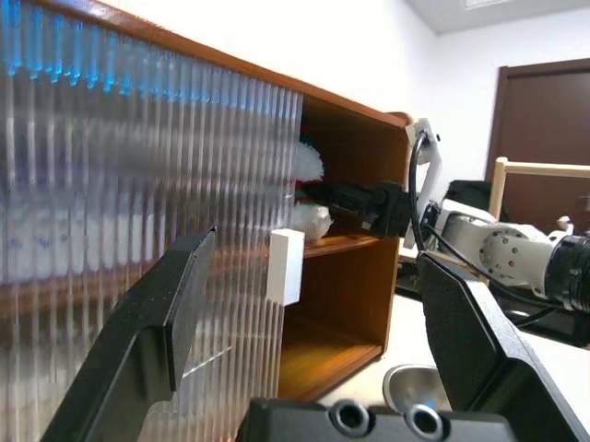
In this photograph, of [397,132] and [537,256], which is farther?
[397,132]

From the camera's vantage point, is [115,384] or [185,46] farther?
[185,46]

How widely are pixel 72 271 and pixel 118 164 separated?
0.207 ft

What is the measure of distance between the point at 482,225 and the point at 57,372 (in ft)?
1.191

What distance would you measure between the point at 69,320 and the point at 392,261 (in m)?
0.355

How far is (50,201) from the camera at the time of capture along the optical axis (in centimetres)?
18.1

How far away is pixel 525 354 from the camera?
0.070 m

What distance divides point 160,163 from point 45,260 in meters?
0.080

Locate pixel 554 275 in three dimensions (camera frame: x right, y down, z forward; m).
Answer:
(0.222, 0.047, 0.305)

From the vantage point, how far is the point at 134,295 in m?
0.074

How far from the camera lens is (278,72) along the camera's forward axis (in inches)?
10.54

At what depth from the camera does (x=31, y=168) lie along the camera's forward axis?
17.2 centimetres

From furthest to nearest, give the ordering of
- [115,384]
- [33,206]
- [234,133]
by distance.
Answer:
[234,133], [33,206], [115,384]

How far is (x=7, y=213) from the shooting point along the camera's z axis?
0.561 feet

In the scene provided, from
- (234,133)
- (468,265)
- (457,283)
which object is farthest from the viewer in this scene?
(468,265)

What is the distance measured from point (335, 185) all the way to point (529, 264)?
202 mm

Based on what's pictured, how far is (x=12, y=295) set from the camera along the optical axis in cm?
17.5

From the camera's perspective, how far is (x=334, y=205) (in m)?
0.408

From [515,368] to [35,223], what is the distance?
205mm

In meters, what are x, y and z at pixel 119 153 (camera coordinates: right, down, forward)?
(-0.097, -0.038, 0.200)

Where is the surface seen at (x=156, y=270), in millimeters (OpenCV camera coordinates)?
(-31, 11, 80)

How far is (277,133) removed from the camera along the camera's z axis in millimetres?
284

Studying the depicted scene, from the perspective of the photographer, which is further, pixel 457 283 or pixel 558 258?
pixel 558 258
